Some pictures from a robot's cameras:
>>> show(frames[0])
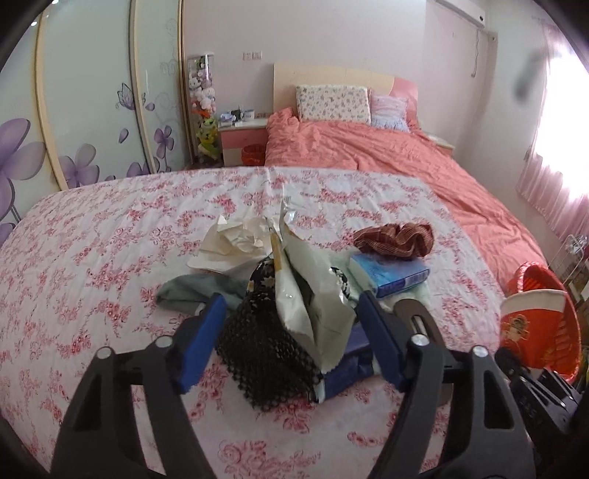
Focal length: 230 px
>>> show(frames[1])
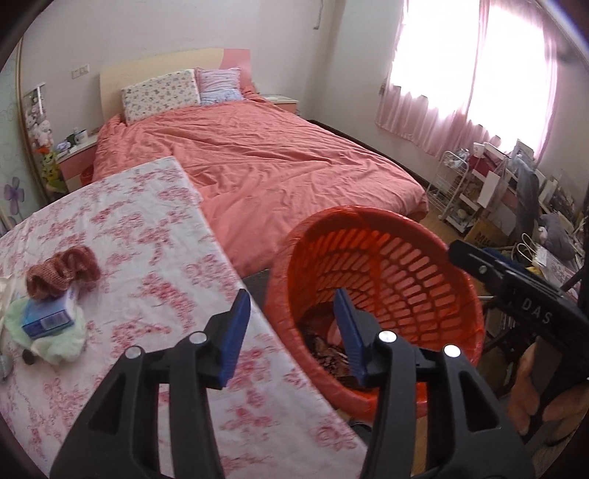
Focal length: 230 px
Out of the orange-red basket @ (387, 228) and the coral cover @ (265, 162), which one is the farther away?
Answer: That would be the coral cover.
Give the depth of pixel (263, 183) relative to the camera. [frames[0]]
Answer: That's 37.3 centimeters.
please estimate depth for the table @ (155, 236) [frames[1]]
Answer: Roughly 22.1 centimeters from the viewpoint.
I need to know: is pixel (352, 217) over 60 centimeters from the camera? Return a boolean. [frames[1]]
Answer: false
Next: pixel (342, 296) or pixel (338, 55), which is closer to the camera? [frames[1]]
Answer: That would be pixel (342, 296).
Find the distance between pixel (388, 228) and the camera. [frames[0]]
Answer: Around 21.2 centimeters.
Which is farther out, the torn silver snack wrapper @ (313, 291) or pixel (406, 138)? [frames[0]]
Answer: Pixel (406, 138), by depth.
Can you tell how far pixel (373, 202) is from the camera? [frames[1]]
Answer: About 79.7 centimeters from the camera.
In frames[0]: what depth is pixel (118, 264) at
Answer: Its depth is about 23.0 centimeters.
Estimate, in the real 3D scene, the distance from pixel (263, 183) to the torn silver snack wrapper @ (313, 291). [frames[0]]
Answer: The distance is about 28.7 centimeters.
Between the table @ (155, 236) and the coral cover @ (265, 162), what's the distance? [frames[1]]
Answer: Just about 76.7 centimeters.
